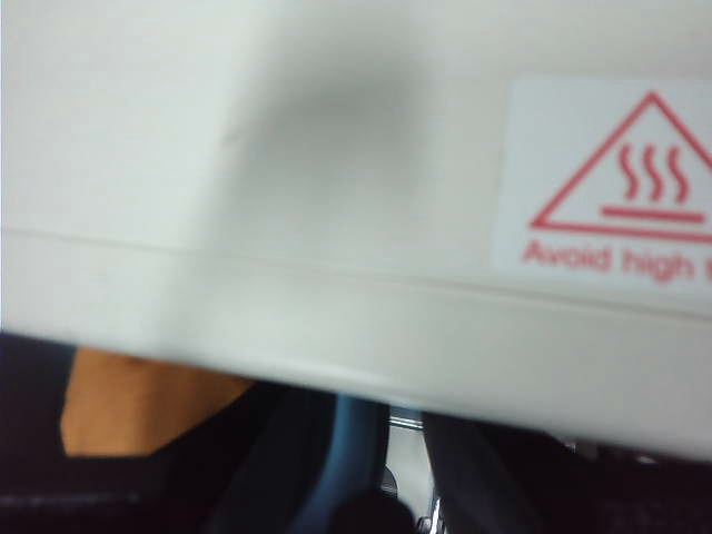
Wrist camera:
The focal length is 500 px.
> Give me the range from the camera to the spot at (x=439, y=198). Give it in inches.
Roughly 2.0 in.
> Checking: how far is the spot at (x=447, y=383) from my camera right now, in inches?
Roughly 1.8 in.
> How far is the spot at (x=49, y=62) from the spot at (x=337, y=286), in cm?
Roughly 5.4 cm.
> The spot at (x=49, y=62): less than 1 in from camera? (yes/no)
No.
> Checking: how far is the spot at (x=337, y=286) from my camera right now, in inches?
Roughly 2.0 in.
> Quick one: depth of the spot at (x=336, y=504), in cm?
Roughly 12.1 cm.
